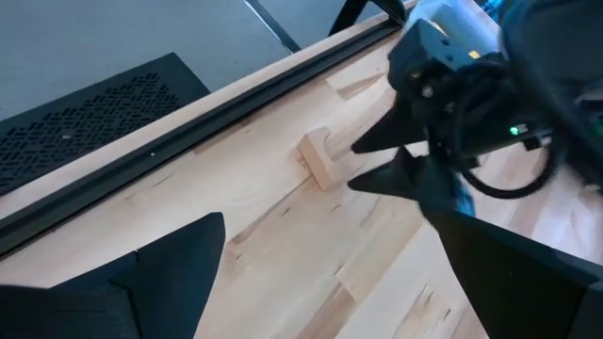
Measure how far the spot at pixel (41,47) and the spot at pixel (143,113) are from each other. I need it in millimetres.
920 millimeters
Distance between the spot at pixel (19,268) and the spot at pixel (198,237) please
I need it in millimetres.
236 millimeters
What's the distance to the spot at pixel (321,105) from the camera position (millimetres)?
391 millimeters
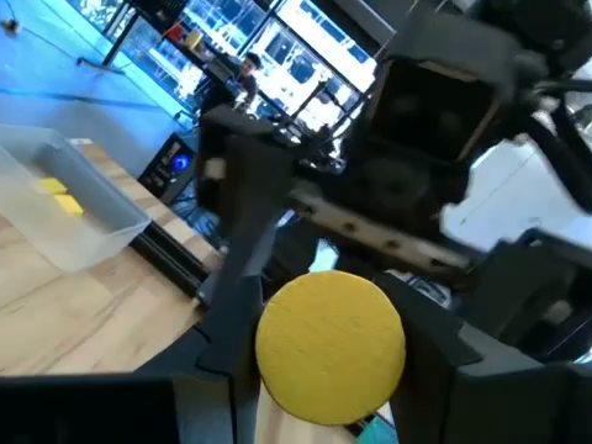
Measure how far the spot at pixel (485,210) and the spot at pixel (32,242) are from each other. I need it in millimetres.
4664 millimeters
Distance between the spot at pixel (152,188) and the spot at pixel (54,169) please
I need it in millimetres.
1900 millimeters
What's the distance to the spot at pixel (5,268) from the camera position (millimetres)?
379 millimeters
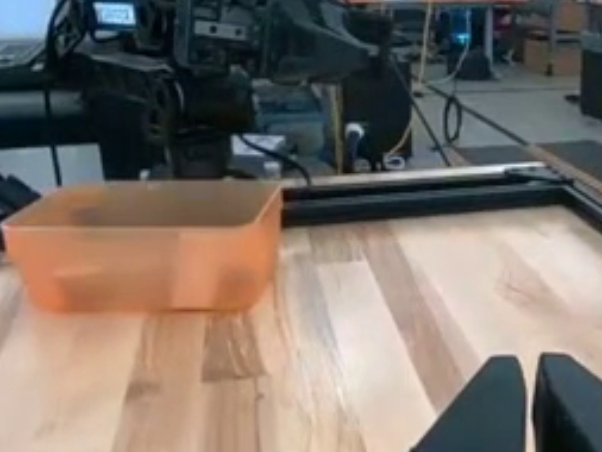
Measure how far the spot at pixel (519,151) and the spot at pixel (105,72) are from each other. I need it in millimetres.
4303 millimeters
Distance between the spot at pixel (174,160) and the spot at pixel (365,198) please
I need it in millimetres.
189 millimeters
What's the distance to the spot at pixel (370,300) from the camera position (millimetres)?
589 millimeters
